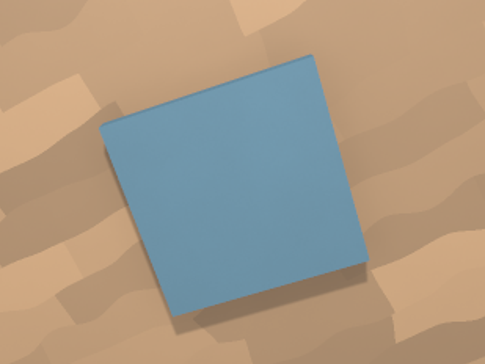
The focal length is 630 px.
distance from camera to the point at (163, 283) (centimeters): 21.0
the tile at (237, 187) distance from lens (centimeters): 20.1
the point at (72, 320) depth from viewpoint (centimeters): 22.2
